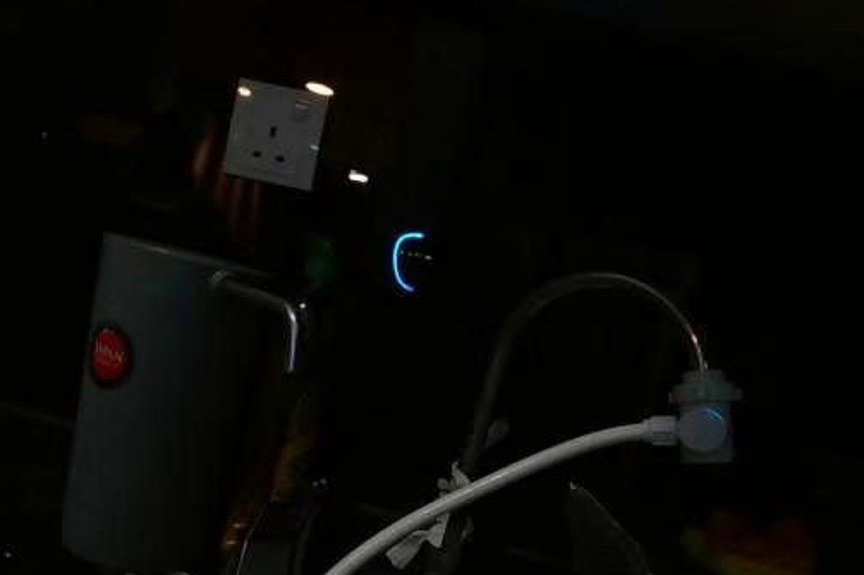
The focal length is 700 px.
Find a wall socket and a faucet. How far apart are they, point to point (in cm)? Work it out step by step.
Wall socket: pixel (275, 127), depth ≈ 59.8 cm
Faucet: pixel (591, 282), depth ≈ 49.6 cm
Gap across the image ≈ 28.3 cm
Depth gap = 59.8 - 49.6 = 10.2 cm
Total distance = √(gap across the image² + depth gap²) = √(28.3² + 10.2²) = 30.1 cm
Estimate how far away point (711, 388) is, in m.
0.43
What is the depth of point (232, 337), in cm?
49.7
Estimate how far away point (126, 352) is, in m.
0.48
